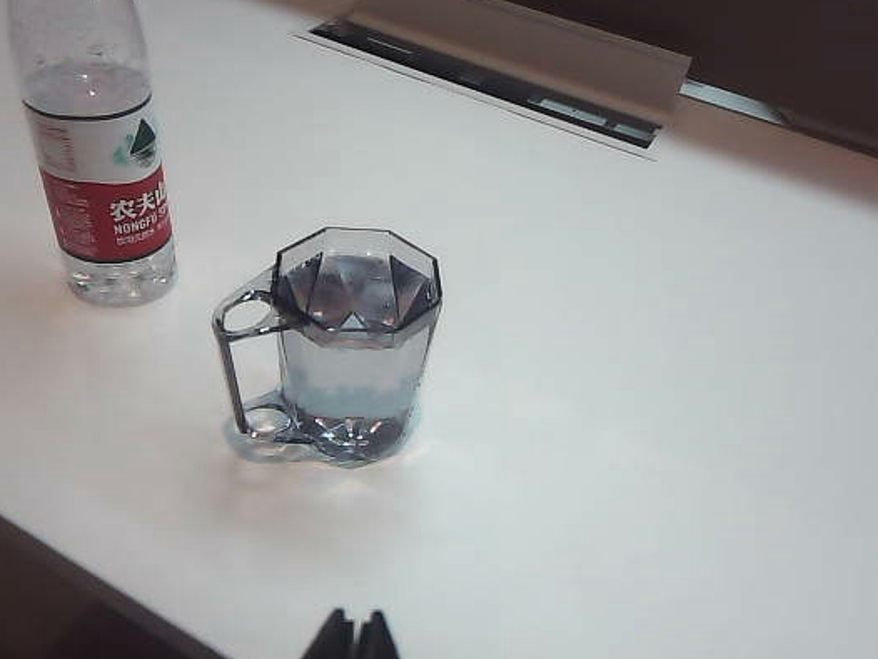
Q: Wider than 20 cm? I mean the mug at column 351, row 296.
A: no
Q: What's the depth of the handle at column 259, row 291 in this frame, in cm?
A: 34.4
